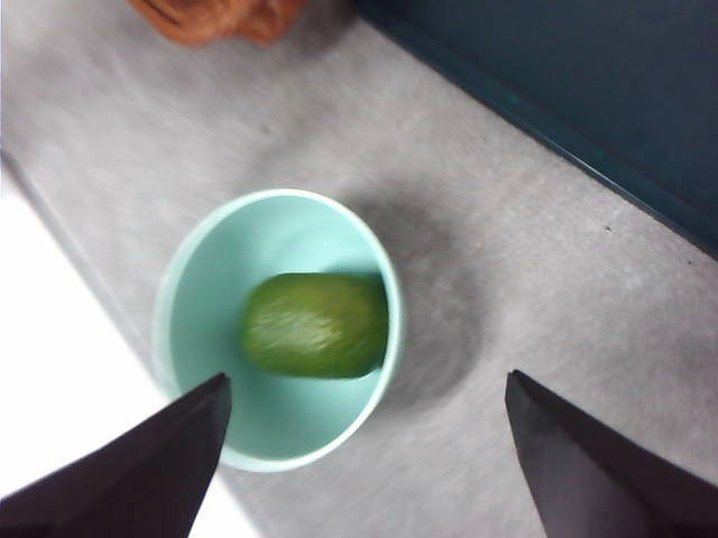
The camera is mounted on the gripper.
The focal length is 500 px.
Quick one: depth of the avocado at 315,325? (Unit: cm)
Roughly 22.0 cm from the viewpoint.
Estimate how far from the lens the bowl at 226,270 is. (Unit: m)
Roughly 0.256 m.
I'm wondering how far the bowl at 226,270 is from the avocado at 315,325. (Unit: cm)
~6.5 cm
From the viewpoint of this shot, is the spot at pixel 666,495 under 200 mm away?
Yes.
